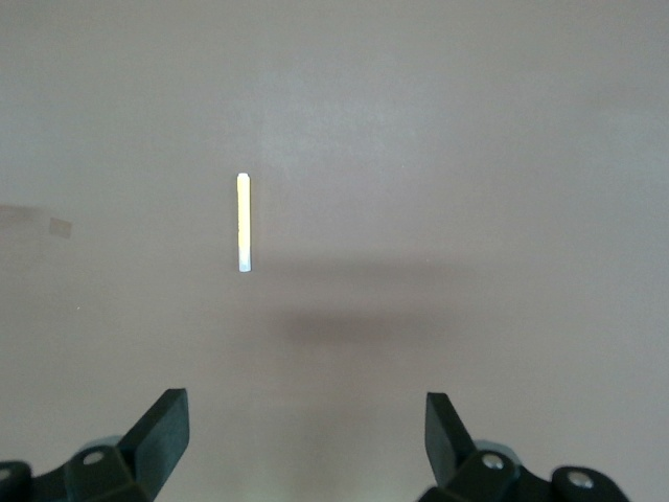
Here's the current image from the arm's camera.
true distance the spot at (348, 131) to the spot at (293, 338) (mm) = 298
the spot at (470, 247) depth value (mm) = 561
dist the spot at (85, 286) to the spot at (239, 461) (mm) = 344
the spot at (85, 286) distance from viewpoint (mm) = 566
